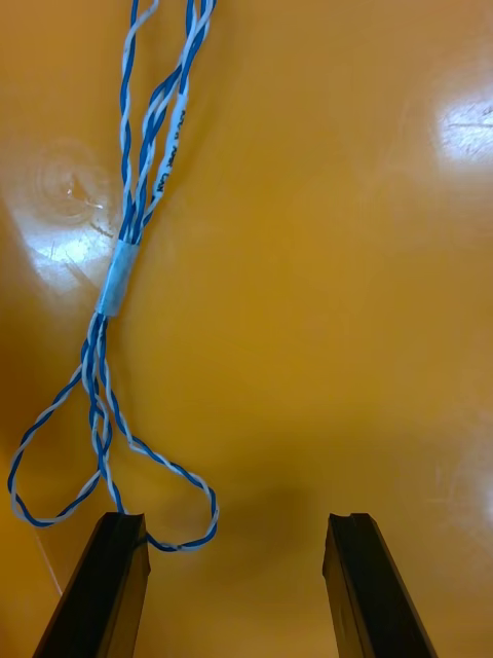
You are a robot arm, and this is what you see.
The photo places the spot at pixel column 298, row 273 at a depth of 0.105m.
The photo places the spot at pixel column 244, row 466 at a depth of 0.118m.
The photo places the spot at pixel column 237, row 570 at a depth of 0.126m.
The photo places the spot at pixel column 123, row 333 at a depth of 0.111m.
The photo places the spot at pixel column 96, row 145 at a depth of 0.101m.
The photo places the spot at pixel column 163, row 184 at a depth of 0.099m.
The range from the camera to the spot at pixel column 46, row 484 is 0.122m.
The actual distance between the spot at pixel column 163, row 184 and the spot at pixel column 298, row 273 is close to 0.040m.
